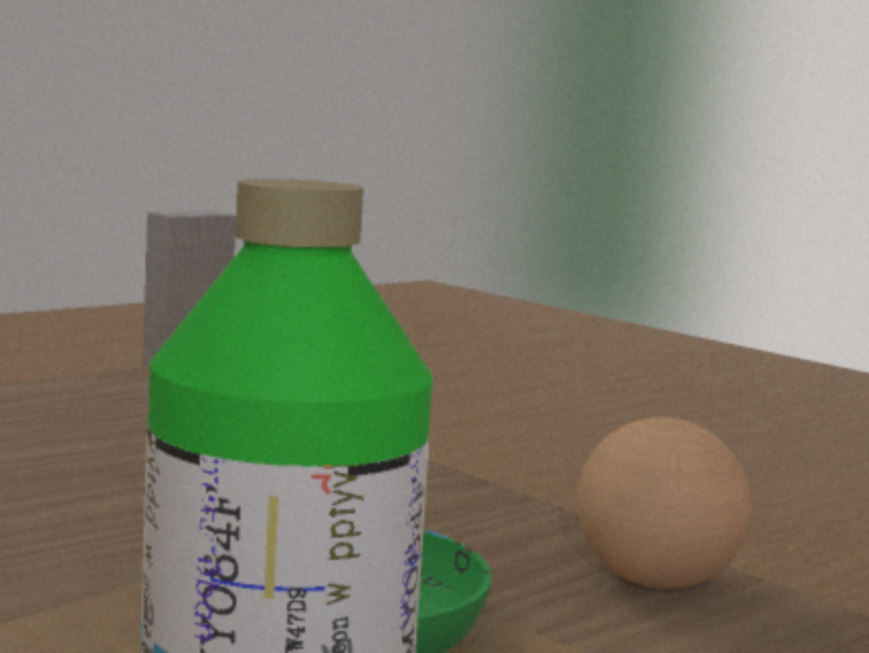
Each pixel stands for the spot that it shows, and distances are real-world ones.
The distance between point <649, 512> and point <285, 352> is 19.8 cm.
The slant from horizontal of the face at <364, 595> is 90 degrees.
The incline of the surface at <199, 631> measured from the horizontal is 90 degrees.
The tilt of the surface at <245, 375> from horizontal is 54 degrees.
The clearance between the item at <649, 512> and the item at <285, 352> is 12.6 cm.
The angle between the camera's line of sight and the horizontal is 10 degrees.
